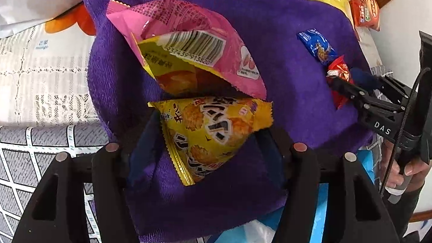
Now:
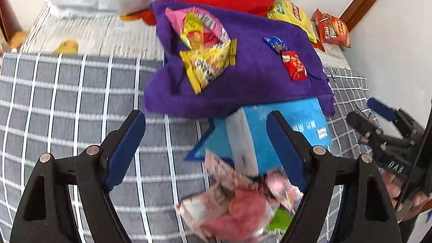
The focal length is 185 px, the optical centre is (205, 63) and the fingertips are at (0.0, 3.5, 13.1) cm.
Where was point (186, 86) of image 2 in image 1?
[168, 177]
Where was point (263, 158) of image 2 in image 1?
out of view
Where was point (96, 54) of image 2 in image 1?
[14, 118]
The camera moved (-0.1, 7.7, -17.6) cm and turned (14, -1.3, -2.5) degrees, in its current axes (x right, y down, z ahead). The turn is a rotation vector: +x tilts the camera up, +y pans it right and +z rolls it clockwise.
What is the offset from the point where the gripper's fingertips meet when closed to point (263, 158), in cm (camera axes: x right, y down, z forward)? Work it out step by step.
In image 1: out of view, so can't triangulate
Estimated depth ≈ 18.4 cm
Right of the camera ≈ 6.7 cm
Down from the camera ≈ 10.9 cm
From the fingertips = (right, down, depth) - fingertips = (6.7, 10.9, 18.4) - (0.0, 3.5, 13.1) = (6.7, 7.4, 5.3) cm
If I closed now, would that point be between the fingertips? no
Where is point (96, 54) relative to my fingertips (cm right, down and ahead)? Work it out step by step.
In image 1: (14, 118)
Lens distortion: too large to triangulate
Estimated depth ≈ 25.6 cm
Right of the camera ≈ -17.2 cm
Down from the camera ≈ -1.4 cm
From the fingertips = (right, down, depth) - fingertips = (-17.2, -1.4, 25.6) - (0.0, 3.5, 13.1) = (-17.2, -4.9, 12.5) cm
If I closed now, would that point be between the fingertips? no
